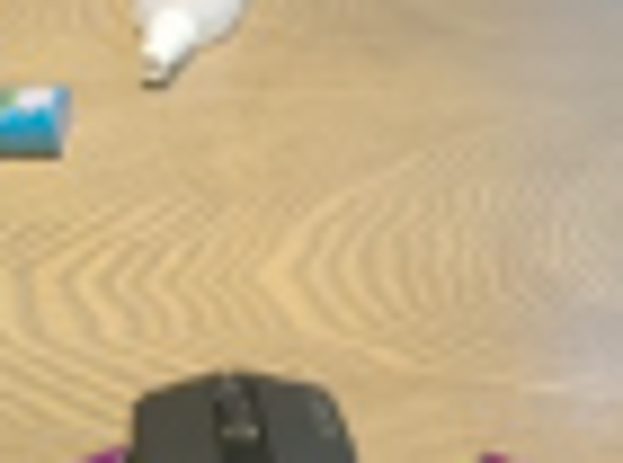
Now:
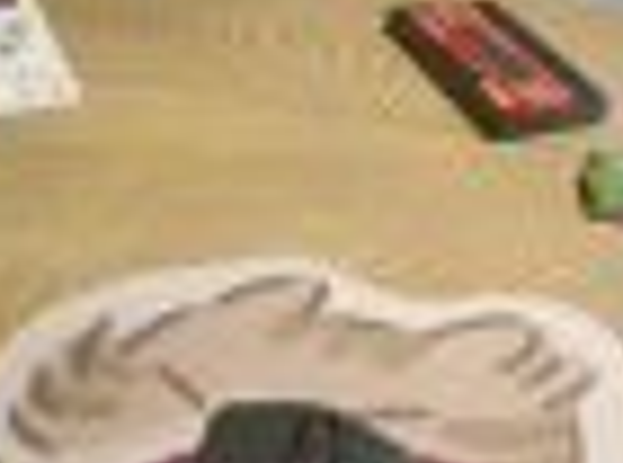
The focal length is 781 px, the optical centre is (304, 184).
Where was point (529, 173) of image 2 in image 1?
out of view
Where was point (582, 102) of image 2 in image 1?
out of view
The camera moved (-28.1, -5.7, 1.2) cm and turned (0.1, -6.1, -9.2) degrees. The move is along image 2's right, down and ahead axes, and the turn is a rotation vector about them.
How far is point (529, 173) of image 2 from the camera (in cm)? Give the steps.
Same point in image 1: out of view, so can't triangulate
Depth ≈ 36.2 cm
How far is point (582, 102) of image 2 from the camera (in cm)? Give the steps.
Same point in image 1: out of view, so can't triangulate
Depth ≈ 39.3 cm
